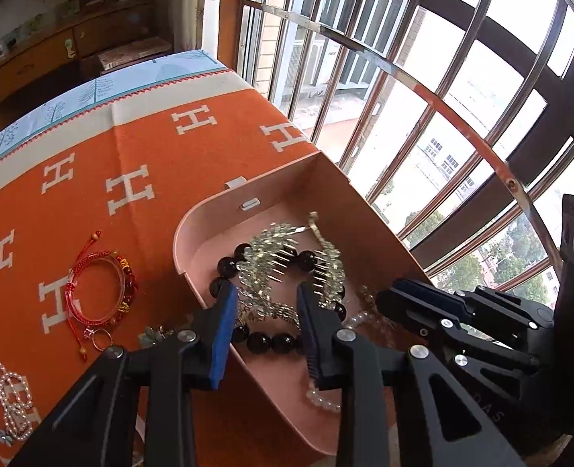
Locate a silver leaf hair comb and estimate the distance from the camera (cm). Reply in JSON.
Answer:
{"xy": [286, 258], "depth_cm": 17.6}

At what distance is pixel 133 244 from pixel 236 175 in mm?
111

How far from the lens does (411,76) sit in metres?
0.345

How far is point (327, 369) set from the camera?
70mm

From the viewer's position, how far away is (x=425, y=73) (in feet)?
1.073

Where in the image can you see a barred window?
[426,89]

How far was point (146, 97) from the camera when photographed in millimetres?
260

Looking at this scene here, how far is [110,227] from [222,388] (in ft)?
0.508

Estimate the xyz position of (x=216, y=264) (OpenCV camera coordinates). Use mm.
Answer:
(-50, 23, 172)

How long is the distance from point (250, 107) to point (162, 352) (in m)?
0.289

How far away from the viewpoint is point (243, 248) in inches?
6.67

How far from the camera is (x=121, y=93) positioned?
0.260 metres

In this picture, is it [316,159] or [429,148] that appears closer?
[316,159]

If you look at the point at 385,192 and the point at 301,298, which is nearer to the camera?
the point at 301,298

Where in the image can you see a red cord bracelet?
(101, 291)

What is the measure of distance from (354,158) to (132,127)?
52.1cm

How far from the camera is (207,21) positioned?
44.5 centimetres

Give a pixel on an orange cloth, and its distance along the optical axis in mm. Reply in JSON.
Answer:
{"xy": [146, 146], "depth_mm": 217}

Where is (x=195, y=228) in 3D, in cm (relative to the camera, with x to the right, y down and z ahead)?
(-5.8, -0.3, 15.1)

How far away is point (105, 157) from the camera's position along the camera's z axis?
20.1 cm

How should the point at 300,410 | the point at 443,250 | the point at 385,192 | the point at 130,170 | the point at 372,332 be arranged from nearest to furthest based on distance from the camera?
the point at 300,410 < the point at 372,332 < the point at 130,170 < the point at 443,250 < the point at 385,192
